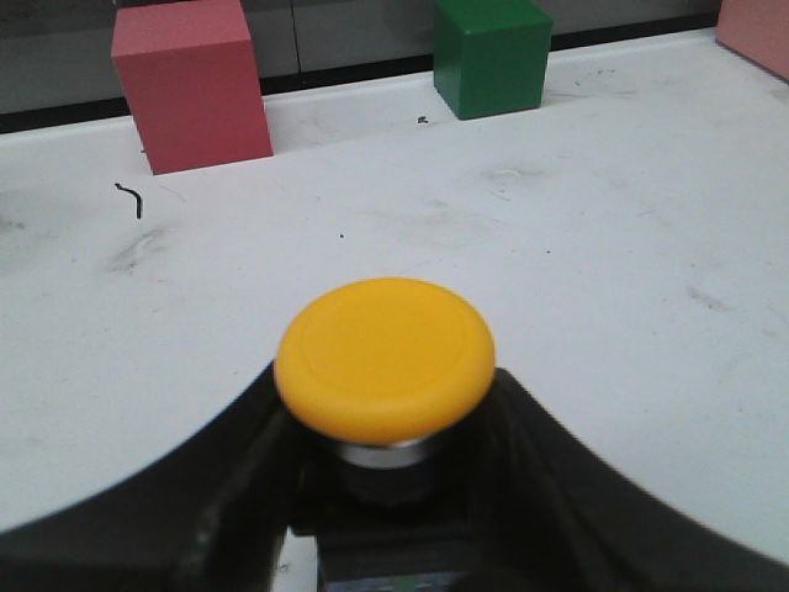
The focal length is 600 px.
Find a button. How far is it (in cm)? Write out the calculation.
Location: (385, 363)
Opposite edges: (277, 388), (491, 334)
Size in the image = sqrt((491 - 277)^2 + (388 - 334)^2) = 221 px
Physical size ≈ 3.8 cm
Distance from the camera = focal length * physical size / size in the image = 600 * 3.8 / 221 = 10.3 cm
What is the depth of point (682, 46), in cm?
40.0
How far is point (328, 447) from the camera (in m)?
0.102
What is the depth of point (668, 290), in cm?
23.2
